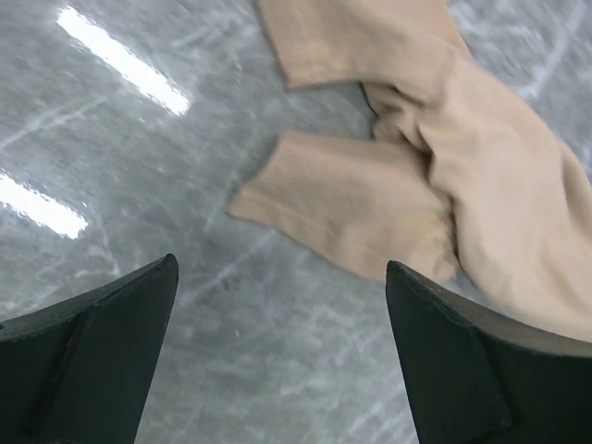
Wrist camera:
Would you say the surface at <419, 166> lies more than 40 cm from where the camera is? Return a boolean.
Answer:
false
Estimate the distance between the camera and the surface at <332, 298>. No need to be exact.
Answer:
I'd say 29 cm.
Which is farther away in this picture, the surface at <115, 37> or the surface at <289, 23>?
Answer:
the surface at <289, 23>
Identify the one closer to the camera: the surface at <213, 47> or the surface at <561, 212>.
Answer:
That would be the surface at <213, 47>.
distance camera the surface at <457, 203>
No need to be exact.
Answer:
Maybe 25 cm.
